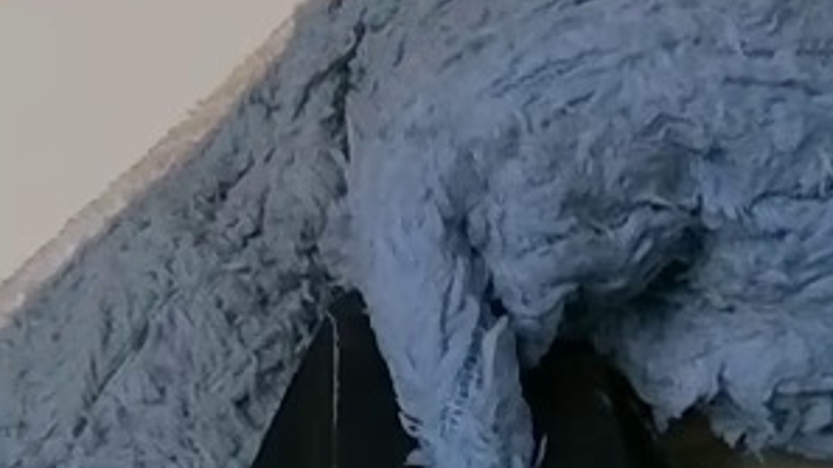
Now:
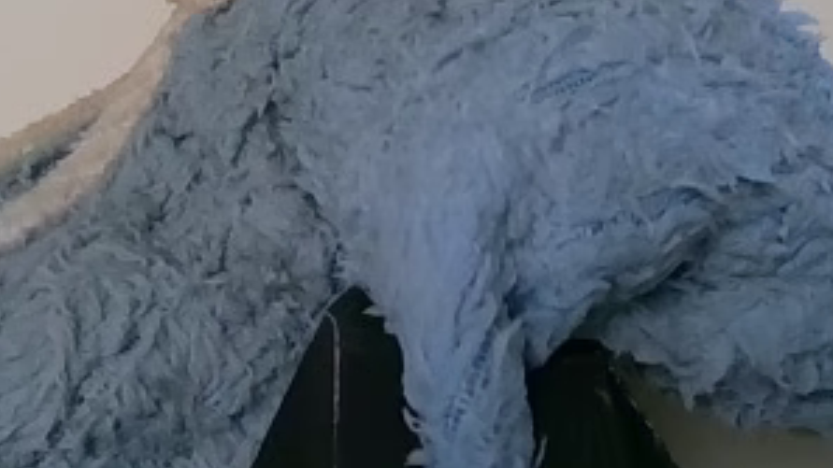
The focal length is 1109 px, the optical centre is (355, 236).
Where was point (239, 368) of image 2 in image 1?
moved
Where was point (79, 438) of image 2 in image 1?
moved
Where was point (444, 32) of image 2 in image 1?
moved
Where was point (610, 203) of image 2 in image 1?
moved
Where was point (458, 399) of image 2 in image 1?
moved
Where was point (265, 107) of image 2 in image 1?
moved
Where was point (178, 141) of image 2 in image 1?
moved
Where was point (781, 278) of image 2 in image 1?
moved
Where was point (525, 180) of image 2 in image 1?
moved
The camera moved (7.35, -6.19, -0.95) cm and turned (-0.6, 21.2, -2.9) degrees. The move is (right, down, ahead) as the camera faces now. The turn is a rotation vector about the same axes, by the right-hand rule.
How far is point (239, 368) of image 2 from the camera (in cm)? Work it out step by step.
Same point in image 1: it moved, so can't triangulate
Depth ≈ 11.5 cm
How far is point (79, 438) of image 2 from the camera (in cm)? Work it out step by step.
Same point in image 1: it moved, so can't triangulate
Depth ≈ 10.9 cm
